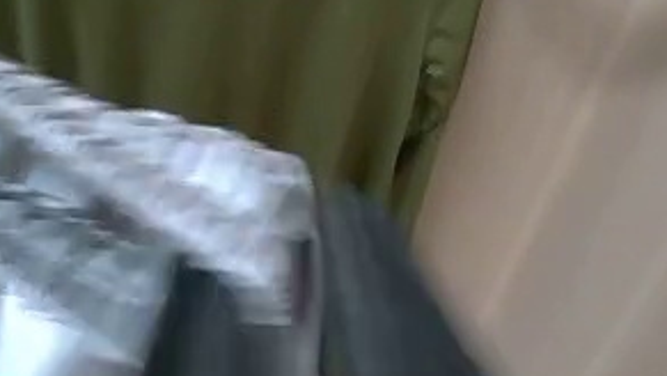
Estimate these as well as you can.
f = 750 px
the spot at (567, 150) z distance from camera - 66.5 centimeters
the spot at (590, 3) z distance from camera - 60.4 centimeters
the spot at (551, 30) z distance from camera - 62.2 centimeters
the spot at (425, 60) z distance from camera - 64.9 centimeters
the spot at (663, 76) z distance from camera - 61.8 centimeters
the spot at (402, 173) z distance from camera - 70.8 centimeters
